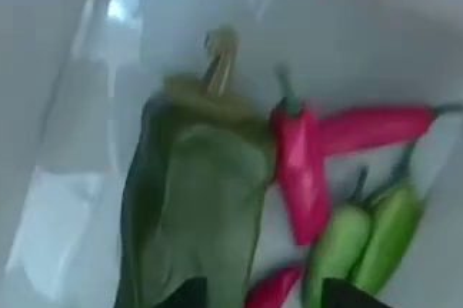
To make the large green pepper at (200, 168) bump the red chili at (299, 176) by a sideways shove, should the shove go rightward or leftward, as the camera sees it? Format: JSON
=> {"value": "rightward"}
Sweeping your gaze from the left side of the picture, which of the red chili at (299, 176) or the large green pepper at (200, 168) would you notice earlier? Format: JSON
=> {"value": "the large green pepper"}
